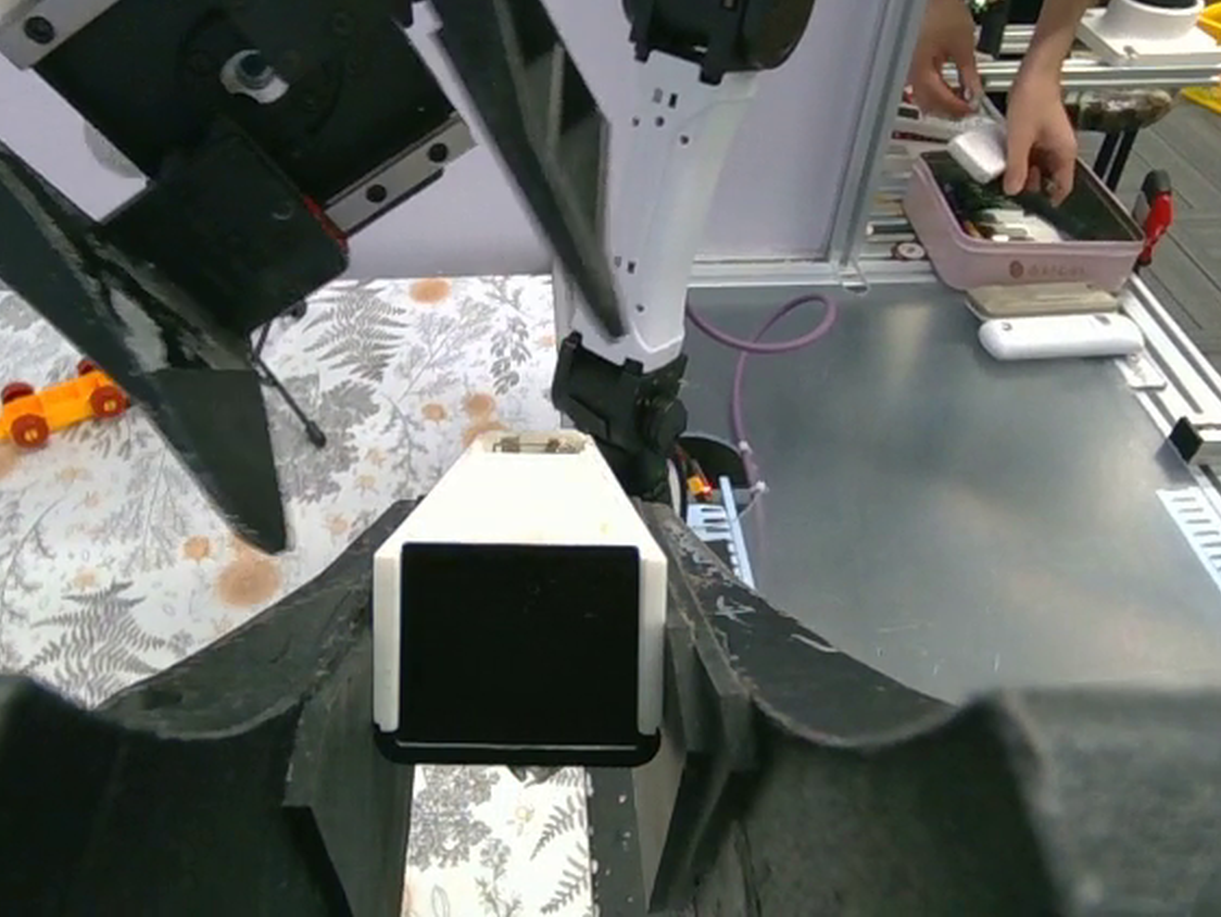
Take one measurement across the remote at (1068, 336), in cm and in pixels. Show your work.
Physical size ≈ 15.0 cm
Edge pixels: (980, 340), (1139, 333)
Size in the image = √((1139 - 980)² + (340 - 333)²) = 159 px
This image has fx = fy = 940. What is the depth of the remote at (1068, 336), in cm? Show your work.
Distance from the camera = focal length × physical size / size in the image = 940 × 15.0 / 159 = 88.7 cm
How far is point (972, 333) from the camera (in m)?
0.89
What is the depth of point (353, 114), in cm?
24.1
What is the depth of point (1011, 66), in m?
1.30
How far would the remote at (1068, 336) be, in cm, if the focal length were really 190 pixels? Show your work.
Distance from the camera = focal length × physical size / size in the image = 190 × 15.0 / 159 = 17.9 cm
